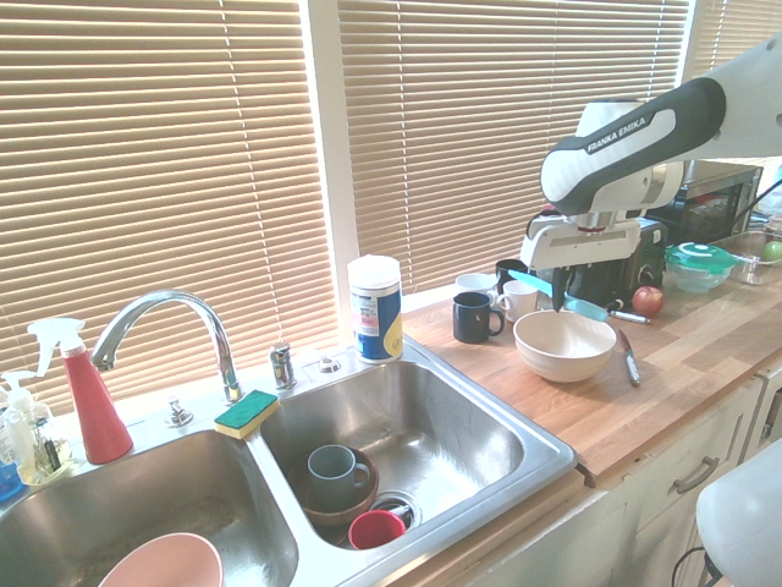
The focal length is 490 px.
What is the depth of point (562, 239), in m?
0.770
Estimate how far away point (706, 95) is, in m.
0.438
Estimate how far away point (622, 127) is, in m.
0.520
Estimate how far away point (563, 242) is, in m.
0.775
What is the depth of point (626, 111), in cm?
65.2
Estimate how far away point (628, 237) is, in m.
0.799
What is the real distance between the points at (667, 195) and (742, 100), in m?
0.212
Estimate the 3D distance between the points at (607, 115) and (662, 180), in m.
0.122
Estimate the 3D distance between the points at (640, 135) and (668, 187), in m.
0.155
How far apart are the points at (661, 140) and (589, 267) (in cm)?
36.5
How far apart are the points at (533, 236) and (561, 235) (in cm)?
4.7
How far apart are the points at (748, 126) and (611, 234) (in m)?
0.368
